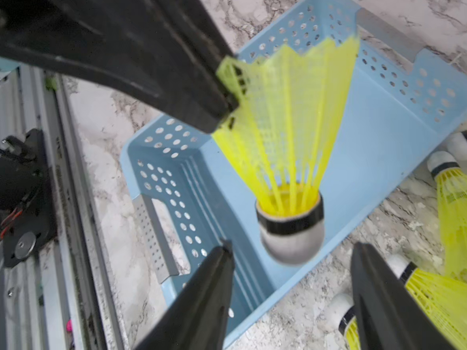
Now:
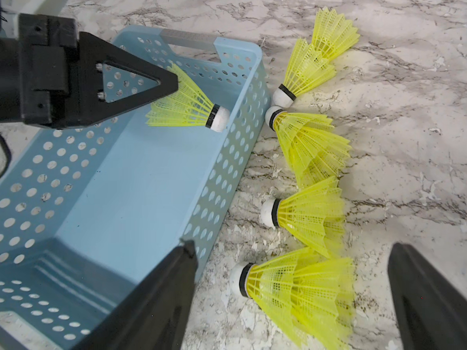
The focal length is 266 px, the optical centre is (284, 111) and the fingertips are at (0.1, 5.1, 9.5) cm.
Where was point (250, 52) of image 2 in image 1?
[464, 92]
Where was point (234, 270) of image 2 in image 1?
[338, 299]
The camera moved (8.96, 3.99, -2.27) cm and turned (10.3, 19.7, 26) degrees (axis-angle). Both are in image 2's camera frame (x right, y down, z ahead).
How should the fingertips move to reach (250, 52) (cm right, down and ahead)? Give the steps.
In image 1: (464, 92)
Lens distortion: small
Corrected for the turn = (464, 92) rotated by (-10.3, -19.7, -26) degrees = (341, 91)
Shift in x = 341 - 250 = 91 px
Pixels from centre = 341 - 284 = 57 px
Depth = (focal length · move right - pixels from centre · move ahead) / shift = (266 · 8.96 - 57 · (-2.27)) / 91 = (2383.36 - (-129.39)) / 91 = 2512.75 / 91 = 27.6 cm
Right of the camera ≈ -3.5 cm
Down from the camera ≈ -5.7 cm
Offset = (right, down, depth) - fingertips = (-3.5, -5.7, 27.6) - (0.1, 5.1, 9.5) = (-3.6, -10.8, 18.1) cm
Between the fingers? no
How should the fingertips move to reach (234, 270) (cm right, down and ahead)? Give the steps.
In image 1: (338, 299)
Lens distortion: small
Corrected for the turn = (338, 299) rotated by (-10.3, -19.7, -26) degrees = (344, 336)
Shift in x = 344 - 234 = 110 px
Pixels from centre = 344 - 284 = 60 px
Depth = (focal length · move right - pixels from centre · move ahead) / shift = (266 · 8.96 - 60 · (-2.27)) / 110 = (2383.36 - (-136.2)) / 110 = 2519.56 / 110 = 22.9 cm
Right of the camera ≈ -4.3 cm
Down from the camera ≈ 12.8 cm
Offset = (right, down, depth) - fingertips = (-4.3, 12.8, 22.9) - (0.1, 5.1, 9.5) = (-4.4, 7.7, 13.4) cm
Between the fingers? no
